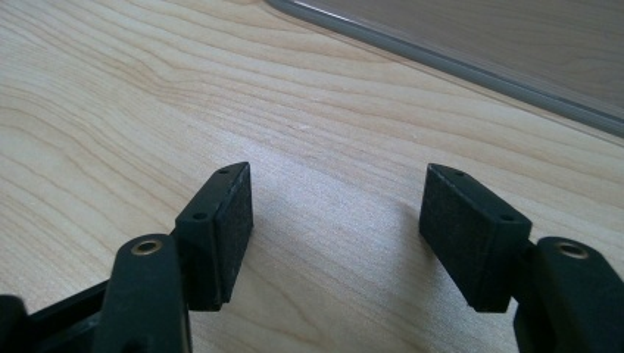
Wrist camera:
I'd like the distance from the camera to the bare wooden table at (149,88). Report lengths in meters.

0.136

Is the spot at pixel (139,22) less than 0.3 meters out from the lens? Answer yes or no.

yes

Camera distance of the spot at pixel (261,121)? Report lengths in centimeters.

12.7

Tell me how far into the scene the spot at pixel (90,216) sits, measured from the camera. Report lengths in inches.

4.3

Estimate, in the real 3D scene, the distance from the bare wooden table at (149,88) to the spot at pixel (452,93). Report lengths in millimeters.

129

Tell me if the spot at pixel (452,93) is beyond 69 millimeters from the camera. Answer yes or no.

yes

